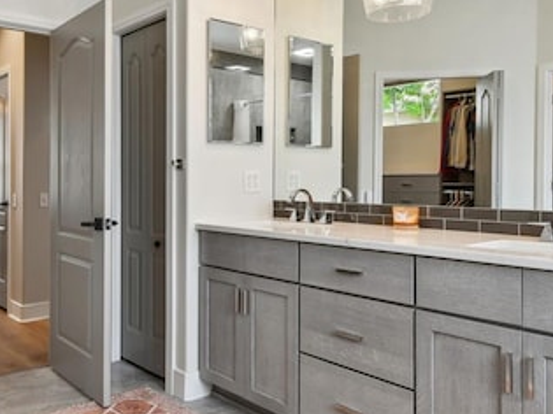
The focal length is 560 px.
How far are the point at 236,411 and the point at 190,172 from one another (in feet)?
4.11

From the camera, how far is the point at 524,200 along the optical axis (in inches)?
97.5

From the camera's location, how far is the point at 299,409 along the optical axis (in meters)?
2.53

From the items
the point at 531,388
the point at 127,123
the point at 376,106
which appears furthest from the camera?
the point at 127,123

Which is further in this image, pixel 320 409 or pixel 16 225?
pixel 16 225

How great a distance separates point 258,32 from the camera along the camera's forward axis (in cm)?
326

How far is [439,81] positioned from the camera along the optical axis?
8.96 feet

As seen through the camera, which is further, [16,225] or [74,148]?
[16,225]

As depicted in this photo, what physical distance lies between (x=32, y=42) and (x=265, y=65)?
2.34 m

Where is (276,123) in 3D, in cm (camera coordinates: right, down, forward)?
(-1, -51, 338)

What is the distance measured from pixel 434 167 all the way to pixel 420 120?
0.24 metres

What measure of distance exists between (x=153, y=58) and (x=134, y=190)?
33.1 inches

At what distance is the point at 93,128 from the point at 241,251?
1012mm

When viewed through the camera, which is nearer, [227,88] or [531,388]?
[531,388]

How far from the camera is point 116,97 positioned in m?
3.54

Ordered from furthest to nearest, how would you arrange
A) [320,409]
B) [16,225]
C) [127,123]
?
[16,225]
[127,123]
[320,409]

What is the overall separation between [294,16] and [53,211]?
1863mm

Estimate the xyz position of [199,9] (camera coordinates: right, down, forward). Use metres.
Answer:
(-0.42, -1.07, 2.97)

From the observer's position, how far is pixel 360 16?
118 inches

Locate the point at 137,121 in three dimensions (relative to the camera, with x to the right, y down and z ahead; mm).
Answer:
(-885, -541, 3456)

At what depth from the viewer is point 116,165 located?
3.60 meters

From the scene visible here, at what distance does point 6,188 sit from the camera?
4866 millimetres

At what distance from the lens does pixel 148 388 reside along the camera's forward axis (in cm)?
317
